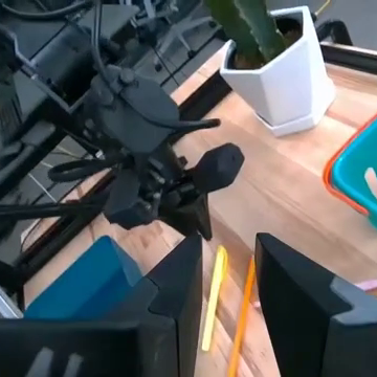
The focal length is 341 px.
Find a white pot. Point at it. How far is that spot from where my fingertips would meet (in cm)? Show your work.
Where the fingertips would meet: pixel (232, 246), depth ≈ 10.9 cm
White pot: pixel (288, 72), depth ≈ 45.2 cm
Ahead = object depth − fingertip depth = 45.2 − 10.9 = 34.3 cm
Right of the fingertips ≈ 10.8 cm
Down from the fingertips ≈ -17.3 cm
Straight-line distance = √(ahead² + right² + down²) = √(34.3² + 10.8² + (-17.3)²) = 39.9 cm
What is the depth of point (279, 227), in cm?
45.4
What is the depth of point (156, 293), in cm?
6.6
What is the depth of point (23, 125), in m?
1.087
